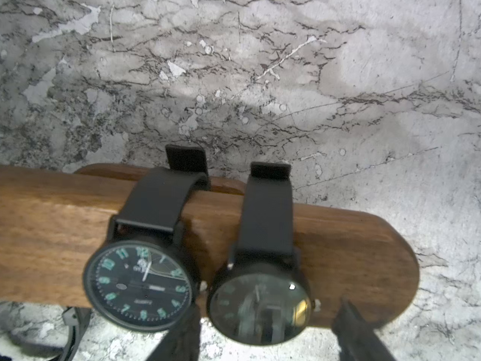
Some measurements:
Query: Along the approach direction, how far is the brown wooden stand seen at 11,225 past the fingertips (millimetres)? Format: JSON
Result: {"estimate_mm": 12}
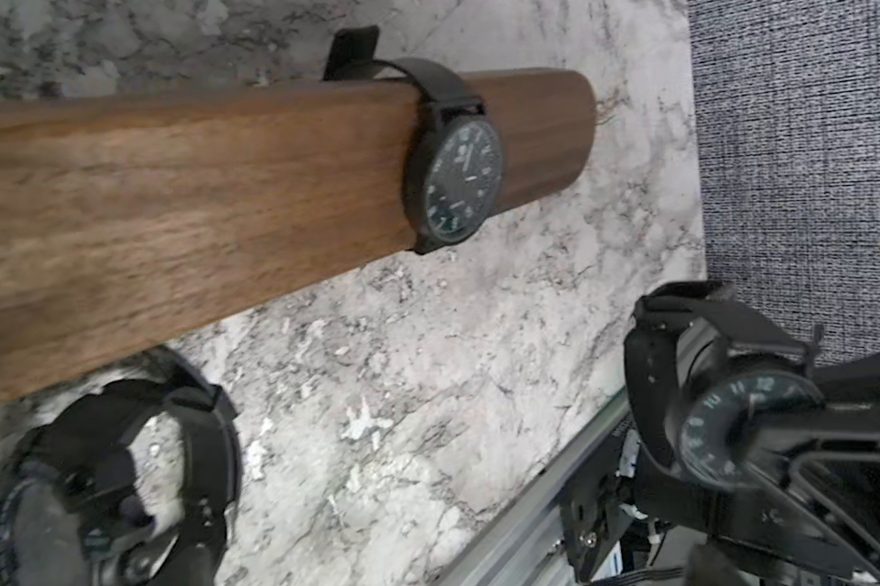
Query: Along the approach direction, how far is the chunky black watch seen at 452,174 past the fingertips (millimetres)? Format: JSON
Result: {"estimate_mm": 106}
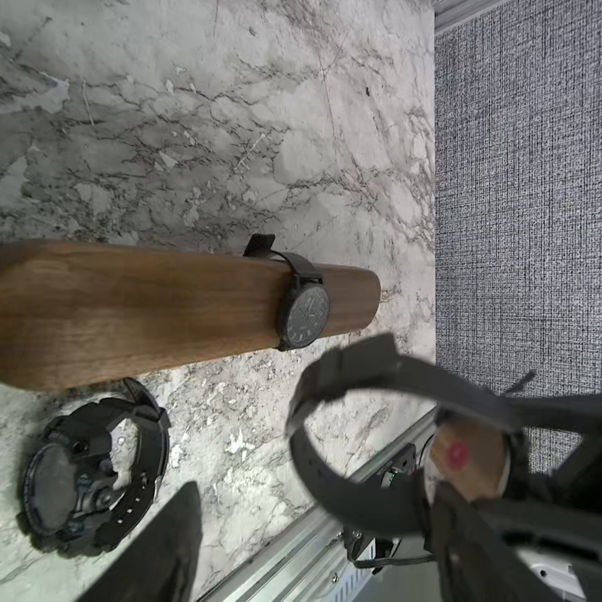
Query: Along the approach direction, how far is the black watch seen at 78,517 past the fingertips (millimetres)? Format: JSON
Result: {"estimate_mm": 30}
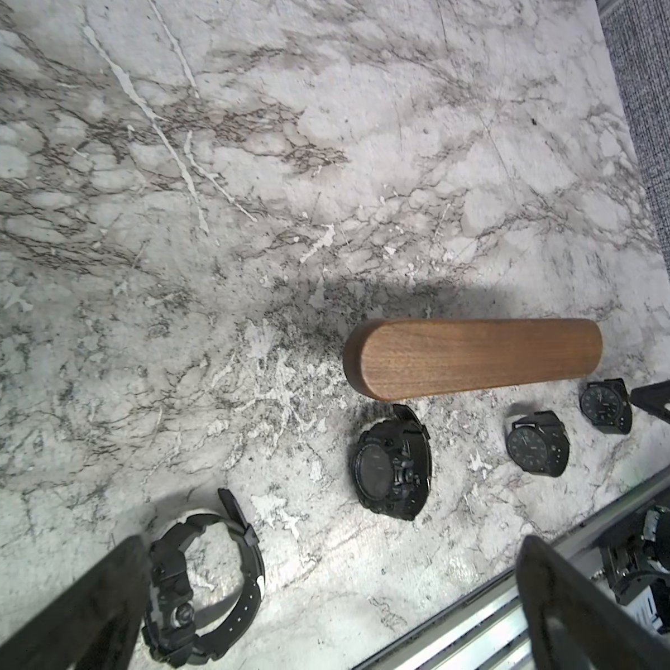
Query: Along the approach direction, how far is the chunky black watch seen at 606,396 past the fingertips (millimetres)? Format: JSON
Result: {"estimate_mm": 284}
